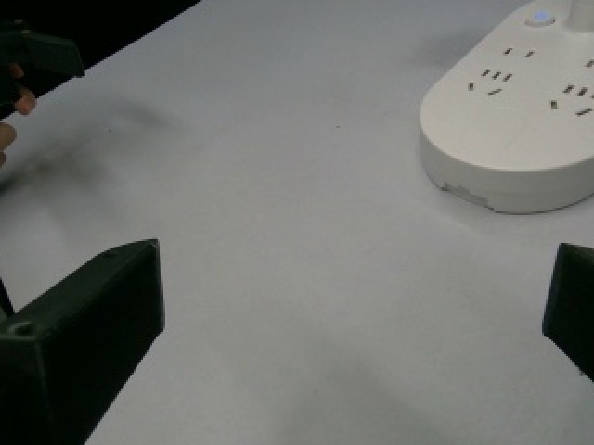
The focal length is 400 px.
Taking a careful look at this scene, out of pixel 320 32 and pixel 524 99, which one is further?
pixel 320 32

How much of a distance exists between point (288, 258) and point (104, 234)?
0.476ft

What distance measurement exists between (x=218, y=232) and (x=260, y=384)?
4.02 inches

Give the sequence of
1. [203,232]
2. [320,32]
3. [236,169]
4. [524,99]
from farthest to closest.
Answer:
[320,32] > [236,169] > [203,232] > [524,99]

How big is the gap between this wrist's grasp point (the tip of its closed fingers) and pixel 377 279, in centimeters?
8.9

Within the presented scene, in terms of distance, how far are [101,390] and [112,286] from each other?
1.7 centimetres

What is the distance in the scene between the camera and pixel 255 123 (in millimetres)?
317

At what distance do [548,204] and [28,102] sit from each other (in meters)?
0.37

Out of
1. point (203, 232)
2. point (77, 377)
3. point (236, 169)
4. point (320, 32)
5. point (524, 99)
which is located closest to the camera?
point (77, 377)

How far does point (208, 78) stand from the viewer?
0.39 metres

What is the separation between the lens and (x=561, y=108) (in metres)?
0.19

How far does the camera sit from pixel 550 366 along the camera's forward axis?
0.481ft

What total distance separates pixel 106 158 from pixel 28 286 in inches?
5.02

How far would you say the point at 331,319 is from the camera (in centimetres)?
18.8

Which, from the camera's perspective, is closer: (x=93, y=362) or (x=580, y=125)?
(x=93, y=362)

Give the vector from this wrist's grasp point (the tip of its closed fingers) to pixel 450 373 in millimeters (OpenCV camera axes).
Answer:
(48, 53, 45)

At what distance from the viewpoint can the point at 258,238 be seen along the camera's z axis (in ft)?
0.78

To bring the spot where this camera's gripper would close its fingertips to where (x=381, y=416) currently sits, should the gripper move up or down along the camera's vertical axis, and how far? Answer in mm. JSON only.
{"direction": "down", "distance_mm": 69}

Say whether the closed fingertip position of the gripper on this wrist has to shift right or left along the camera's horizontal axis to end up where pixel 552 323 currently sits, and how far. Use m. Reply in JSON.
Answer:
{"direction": "right", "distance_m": 0.044}

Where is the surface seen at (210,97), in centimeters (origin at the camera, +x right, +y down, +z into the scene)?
(-7.8, -11.3, 36.7)

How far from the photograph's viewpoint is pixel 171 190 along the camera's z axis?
29.4cm

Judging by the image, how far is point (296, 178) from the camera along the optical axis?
10.22 inches

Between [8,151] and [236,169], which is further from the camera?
[8,151]

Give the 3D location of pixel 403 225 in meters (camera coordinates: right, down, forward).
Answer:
(0.056, 0.001, 0.209)

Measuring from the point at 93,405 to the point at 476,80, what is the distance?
230 mm

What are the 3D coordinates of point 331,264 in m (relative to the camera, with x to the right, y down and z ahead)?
(0.018, 0.022, 0.209)

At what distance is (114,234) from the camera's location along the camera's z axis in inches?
11.09
